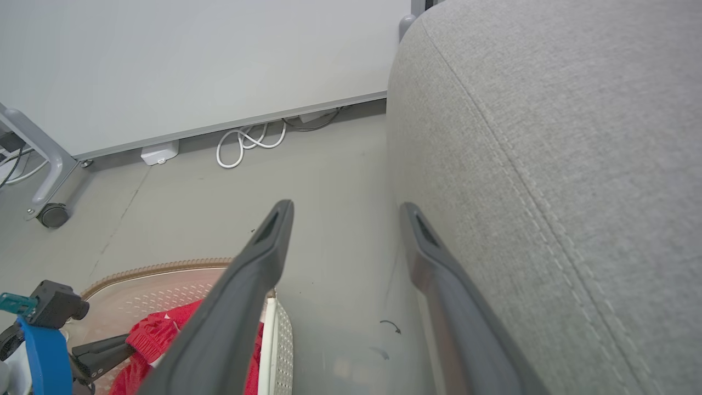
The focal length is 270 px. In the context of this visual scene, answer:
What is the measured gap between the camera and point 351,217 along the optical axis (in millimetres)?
541

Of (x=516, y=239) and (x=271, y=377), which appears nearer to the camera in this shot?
(x=516, y=239)

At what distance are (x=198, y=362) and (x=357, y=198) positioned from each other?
1.707 ft

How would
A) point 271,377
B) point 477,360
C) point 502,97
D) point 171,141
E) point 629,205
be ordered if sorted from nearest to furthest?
point 477,360
point 629,205
point 502,97
point 271,377
point 171,141

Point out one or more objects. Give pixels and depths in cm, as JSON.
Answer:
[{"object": "caster wheel", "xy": [52, 214], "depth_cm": 63.0}]

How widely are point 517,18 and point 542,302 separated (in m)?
0.216

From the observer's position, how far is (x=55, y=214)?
2.082ft

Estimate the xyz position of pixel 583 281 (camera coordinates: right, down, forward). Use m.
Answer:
(0.092, 0.034, 0.101)

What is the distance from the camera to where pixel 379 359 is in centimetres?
37.7

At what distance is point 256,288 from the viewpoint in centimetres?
7.2

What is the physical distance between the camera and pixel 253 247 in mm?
82

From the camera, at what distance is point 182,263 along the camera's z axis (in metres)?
0.338

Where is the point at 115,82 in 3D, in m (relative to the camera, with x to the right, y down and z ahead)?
(-0.519, -0.252, 0.576)

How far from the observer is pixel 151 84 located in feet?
1.937

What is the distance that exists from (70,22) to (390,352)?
82.1 centimetres

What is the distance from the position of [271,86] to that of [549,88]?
59.7 cm

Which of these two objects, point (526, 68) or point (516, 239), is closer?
point (516, 239)

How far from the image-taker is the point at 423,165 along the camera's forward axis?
0.223m
